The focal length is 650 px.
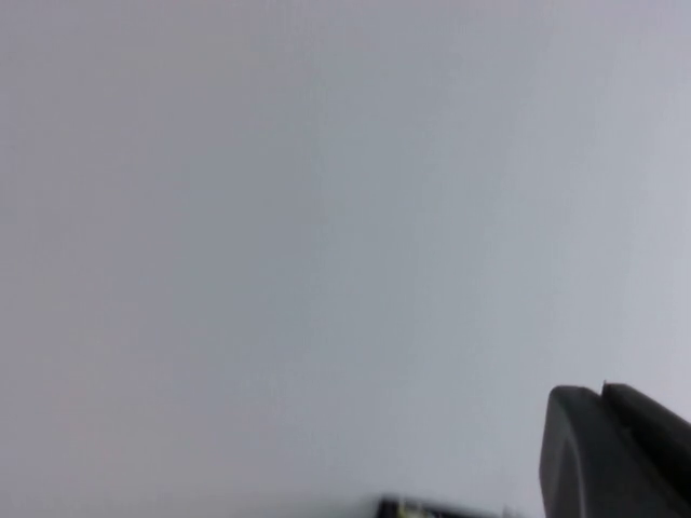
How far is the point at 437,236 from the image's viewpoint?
564mm

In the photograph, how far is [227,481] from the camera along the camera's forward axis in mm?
581

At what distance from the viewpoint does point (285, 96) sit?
0.53m

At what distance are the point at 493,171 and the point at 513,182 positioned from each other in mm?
20

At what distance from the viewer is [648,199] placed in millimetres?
581

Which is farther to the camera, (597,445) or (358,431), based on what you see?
(358,431)

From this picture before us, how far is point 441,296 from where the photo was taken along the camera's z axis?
0.57 meters

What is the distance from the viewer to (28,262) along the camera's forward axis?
528mm

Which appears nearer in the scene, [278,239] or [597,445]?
[597,445]

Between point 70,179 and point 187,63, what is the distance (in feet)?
0.43

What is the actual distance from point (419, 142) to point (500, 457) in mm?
298

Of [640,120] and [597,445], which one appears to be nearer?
[597,445]

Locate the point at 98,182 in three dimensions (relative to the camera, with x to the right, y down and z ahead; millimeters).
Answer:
(-197, -65, 525)

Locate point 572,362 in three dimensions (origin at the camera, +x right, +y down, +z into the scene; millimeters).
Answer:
(204, 88, 600)

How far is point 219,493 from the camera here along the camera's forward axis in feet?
1.91

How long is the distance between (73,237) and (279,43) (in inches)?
8.88

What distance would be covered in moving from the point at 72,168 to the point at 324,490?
349mm

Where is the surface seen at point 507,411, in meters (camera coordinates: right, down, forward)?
(0.146, 0.134, 0.601)

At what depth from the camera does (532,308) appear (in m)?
0.59

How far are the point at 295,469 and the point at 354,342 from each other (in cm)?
12.7

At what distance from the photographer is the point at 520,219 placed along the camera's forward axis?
0.57m
